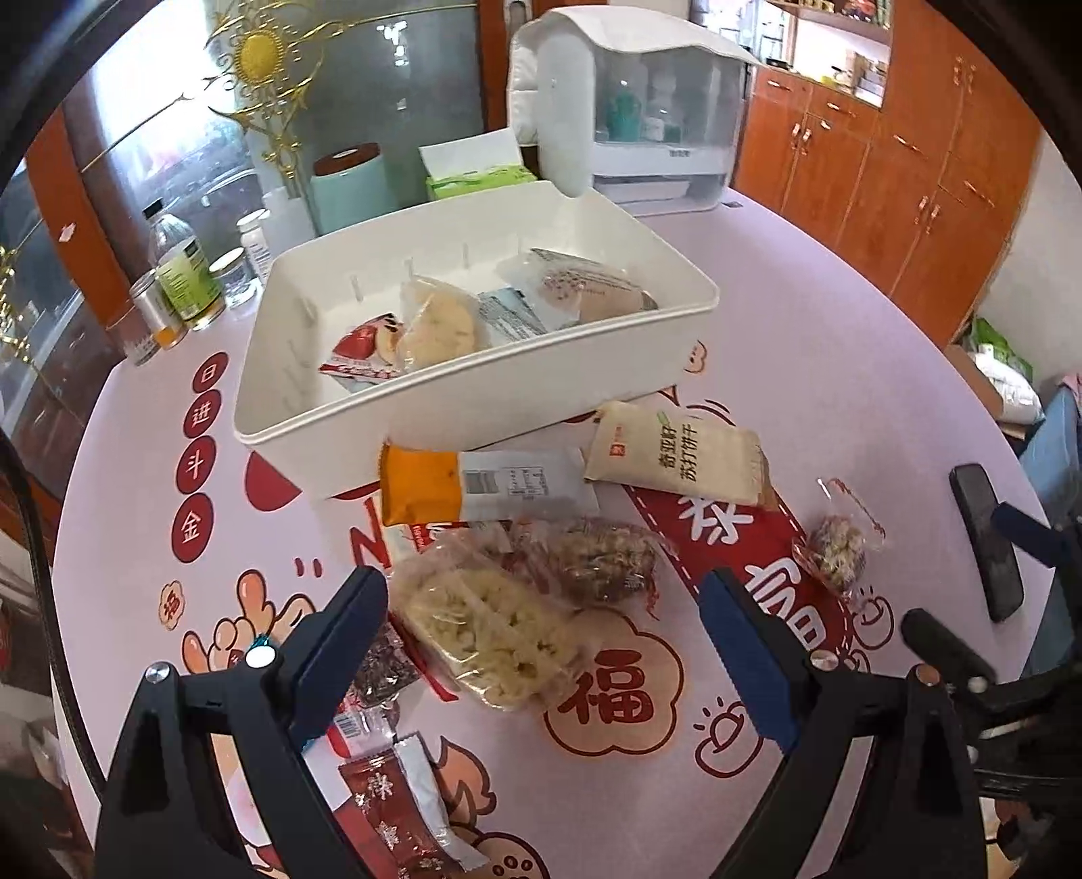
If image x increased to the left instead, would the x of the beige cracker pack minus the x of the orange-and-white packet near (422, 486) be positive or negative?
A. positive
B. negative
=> B.
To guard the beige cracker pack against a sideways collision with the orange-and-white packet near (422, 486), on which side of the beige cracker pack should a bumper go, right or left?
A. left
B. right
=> A.
